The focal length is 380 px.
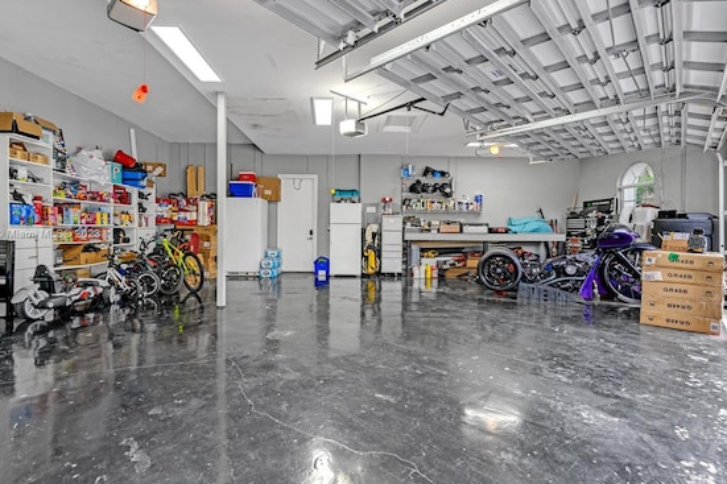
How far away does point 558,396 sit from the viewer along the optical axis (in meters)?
2.50

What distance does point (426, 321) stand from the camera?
14.7 ft

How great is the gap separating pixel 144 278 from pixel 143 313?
2.80ft

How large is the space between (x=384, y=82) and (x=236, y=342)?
335 centimetres

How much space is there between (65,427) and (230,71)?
3715 mm

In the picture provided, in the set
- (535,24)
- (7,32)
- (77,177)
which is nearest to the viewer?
(535,24)

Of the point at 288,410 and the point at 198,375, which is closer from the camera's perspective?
the point at 288,410

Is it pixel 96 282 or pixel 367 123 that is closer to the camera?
pixel 96 282

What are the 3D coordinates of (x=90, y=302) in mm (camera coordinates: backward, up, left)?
(-4990, -818, 3702)

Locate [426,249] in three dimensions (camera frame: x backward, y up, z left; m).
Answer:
(-8.89, -0.18, -1.48)

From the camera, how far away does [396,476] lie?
1.64 metres

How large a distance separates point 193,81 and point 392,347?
389cm

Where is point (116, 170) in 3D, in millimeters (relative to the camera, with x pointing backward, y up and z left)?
(-6367, 1240, 4289)

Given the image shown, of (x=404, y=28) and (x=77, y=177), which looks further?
(x=77, y=177)

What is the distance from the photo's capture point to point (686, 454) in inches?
74.6

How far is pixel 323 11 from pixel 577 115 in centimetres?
325

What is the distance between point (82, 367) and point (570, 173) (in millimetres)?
9874

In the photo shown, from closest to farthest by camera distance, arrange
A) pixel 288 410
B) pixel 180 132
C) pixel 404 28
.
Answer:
pixel 288 410
pixel 404 28
pixel 180 132

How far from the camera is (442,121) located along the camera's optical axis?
6211 mm

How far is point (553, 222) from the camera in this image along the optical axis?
9233 millimetres

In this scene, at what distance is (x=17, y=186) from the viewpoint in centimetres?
466

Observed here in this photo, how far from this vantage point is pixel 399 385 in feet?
8.54

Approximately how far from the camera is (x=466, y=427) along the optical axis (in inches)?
81.3
